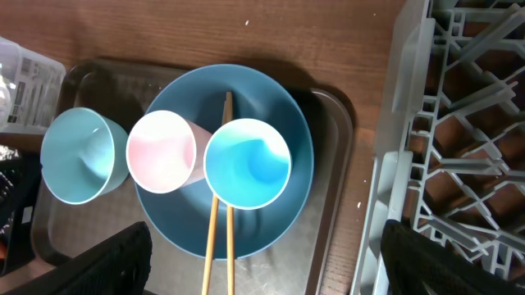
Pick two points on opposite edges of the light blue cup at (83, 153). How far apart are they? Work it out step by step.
Physical span ≈ 11.9 cm
Edge pixels: (83, 107), (85, 201)
Span in pixels = √((85 - 83)² + (201 - 107)²) = 94 px
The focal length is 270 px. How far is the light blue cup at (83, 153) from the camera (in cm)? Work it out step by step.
Depth = focal length · physical span / span in pixels = 270 · 11.9 / 94 = 34.2 cm
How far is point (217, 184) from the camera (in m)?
0.237
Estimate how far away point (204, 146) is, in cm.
25.0
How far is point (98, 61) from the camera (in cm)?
38.4
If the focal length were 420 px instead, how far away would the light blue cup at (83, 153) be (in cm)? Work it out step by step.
Depth = focal length · physical span / span in pixels = 420 · 11.9 / 94 = 53.2 cm
